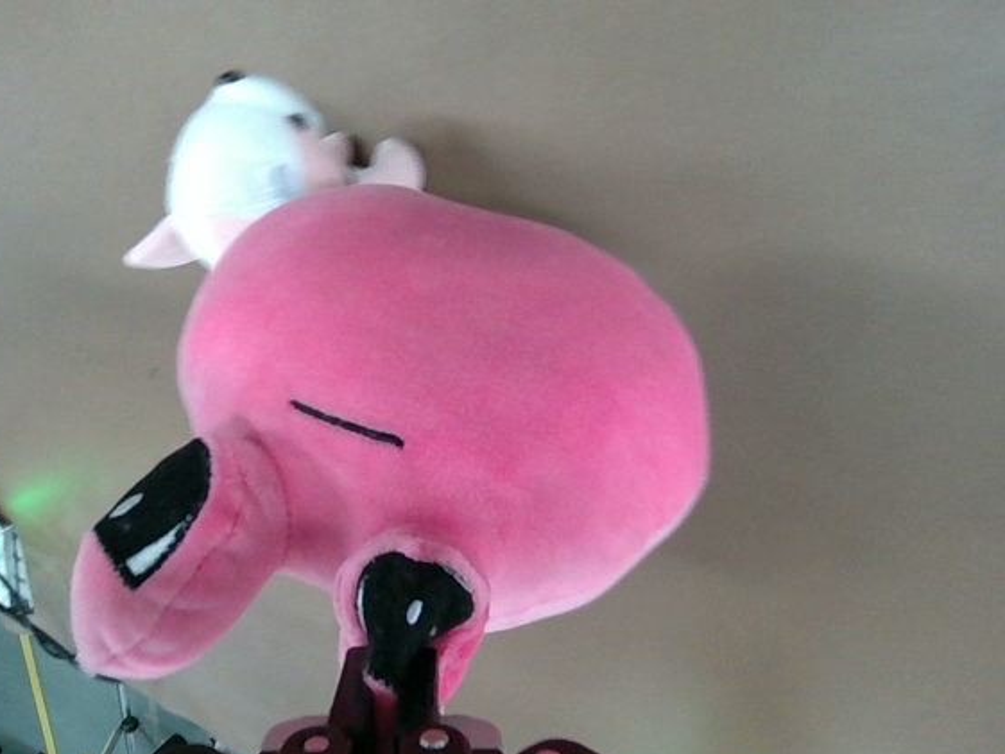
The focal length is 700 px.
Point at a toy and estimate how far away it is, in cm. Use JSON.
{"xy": [443, 402], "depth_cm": 19.7}
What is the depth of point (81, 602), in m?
0.177
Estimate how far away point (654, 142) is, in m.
0.421
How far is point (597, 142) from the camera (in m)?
0.434
